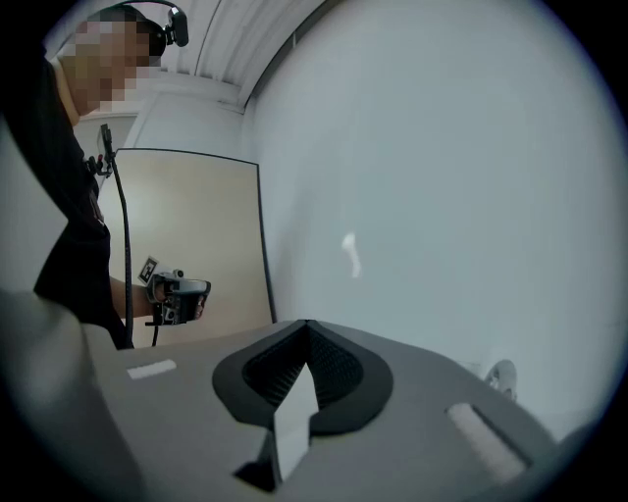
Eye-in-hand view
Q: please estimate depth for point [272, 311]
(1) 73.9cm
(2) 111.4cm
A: 1
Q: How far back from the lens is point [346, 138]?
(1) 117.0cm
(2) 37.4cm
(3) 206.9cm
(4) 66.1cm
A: 2
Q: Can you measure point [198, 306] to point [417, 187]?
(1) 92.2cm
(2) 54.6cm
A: 2
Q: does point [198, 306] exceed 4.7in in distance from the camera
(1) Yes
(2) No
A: 1
